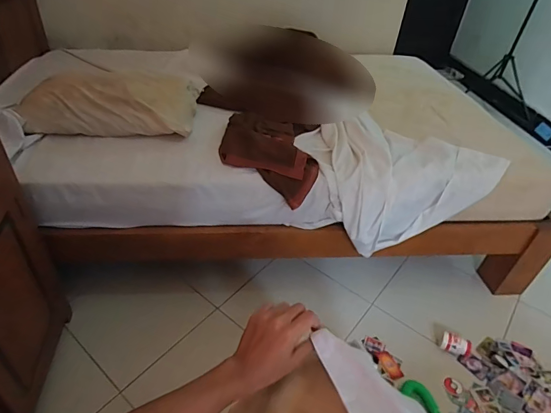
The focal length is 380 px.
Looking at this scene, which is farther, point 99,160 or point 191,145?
point 191,145

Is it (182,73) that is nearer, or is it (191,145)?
(191,145)

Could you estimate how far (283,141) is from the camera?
3.979 ft

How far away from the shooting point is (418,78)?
1858 mm

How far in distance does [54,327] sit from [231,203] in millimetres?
738

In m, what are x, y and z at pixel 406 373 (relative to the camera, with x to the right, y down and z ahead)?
(0.415, 0.535, 1.260)

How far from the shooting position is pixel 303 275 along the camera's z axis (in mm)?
1504

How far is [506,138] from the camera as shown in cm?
145.3

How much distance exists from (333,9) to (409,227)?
1.574 metres

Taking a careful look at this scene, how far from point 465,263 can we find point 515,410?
64.0 cm

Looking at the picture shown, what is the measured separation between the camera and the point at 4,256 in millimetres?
835

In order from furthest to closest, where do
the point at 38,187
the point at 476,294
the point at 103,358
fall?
the point at 476,294 → the point at 103,358 → the point at 38,187

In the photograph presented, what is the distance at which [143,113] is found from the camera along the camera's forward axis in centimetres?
114.2

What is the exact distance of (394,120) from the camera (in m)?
1.505

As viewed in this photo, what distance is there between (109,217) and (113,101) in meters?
0.380

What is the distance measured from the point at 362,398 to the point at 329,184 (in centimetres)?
79.8

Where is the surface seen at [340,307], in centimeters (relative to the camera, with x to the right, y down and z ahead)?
(23.6, 37.3, 142.6)

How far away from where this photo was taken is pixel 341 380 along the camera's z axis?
0.410 metres

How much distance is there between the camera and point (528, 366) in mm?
1295

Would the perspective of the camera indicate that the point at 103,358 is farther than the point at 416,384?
Yes

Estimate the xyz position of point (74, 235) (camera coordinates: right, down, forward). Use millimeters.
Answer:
(-627, 90, 1134)

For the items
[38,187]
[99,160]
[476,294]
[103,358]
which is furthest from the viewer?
[476,294]

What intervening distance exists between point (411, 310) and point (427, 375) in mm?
252
